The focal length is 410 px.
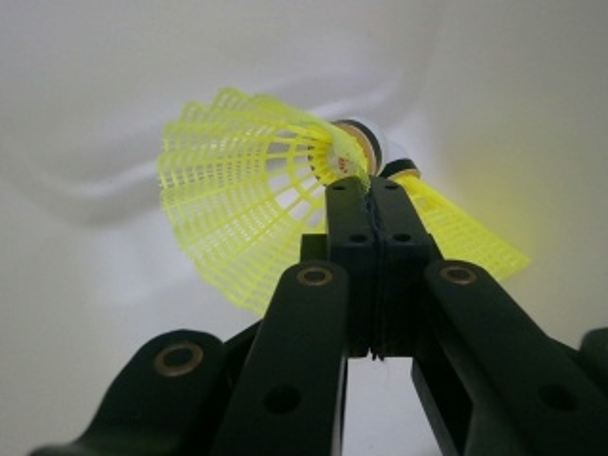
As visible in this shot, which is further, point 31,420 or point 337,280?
point 31,420

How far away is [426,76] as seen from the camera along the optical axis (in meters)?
0.210

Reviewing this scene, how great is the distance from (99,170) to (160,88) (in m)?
0.047

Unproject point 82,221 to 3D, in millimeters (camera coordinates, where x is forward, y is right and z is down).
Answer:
(191, -99, -3)

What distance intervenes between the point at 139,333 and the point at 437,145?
0.168 meters

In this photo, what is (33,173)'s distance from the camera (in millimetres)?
194

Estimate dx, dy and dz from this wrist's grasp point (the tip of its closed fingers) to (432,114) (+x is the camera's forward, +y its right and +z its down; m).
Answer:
(0.101, 0.054, -0.054)

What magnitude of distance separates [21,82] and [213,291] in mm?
128

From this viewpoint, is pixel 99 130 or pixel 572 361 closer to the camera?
pixel 572 361

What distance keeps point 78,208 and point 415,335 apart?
0.166 meters

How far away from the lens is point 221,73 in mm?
199

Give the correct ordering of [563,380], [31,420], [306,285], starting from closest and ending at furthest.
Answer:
[563,380], [306,285], [31,420]

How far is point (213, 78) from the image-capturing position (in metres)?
0.199

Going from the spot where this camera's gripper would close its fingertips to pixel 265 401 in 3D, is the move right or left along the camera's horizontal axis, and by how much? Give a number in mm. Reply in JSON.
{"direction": "left", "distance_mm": 17}

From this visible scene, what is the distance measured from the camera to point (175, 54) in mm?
196

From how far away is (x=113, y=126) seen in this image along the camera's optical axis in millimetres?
194

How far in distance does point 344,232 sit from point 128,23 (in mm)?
163

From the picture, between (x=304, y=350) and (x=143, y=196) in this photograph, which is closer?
(x=304, y=350)

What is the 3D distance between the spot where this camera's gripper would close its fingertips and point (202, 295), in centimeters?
10.9

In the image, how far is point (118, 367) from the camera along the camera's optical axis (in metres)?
0.185

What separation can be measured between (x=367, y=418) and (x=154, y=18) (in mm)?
208

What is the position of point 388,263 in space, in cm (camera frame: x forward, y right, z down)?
(8.6, 1.8, 0.7)

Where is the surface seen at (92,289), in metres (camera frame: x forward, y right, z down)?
(0.189, -0.093, 0.027)

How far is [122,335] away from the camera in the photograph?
0.612 ft

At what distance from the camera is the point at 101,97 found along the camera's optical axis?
0.193 m

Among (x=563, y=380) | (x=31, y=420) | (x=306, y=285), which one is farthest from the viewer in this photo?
(x=31, y=420)

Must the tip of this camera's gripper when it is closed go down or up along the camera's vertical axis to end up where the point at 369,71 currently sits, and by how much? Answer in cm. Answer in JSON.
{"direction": "up", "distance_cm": 7.7}
